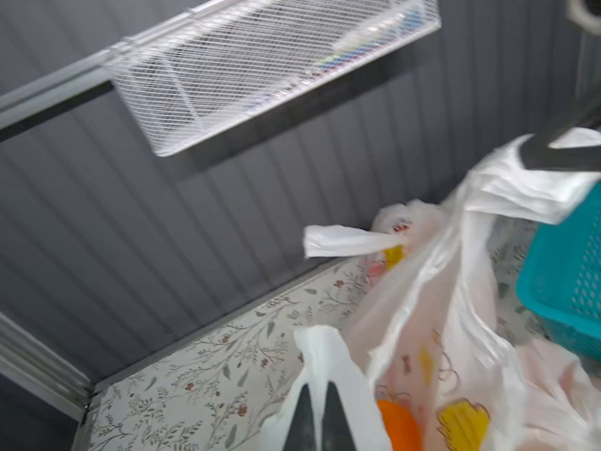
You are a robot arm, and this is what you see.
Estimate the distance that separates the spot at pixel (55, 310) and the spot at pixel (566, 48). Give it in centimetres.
106.7 centimetres
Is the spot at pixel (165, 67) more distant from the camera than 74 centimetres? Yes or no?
No
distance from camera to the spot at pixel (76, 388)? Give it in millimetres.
689 millimetres
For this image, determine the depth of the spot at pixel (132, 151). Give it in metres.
0.512 metres
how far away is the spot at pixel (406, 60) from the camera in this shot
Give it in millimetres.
537 millimetres
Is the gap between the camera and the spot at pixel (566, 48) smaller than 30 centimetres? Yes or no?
No
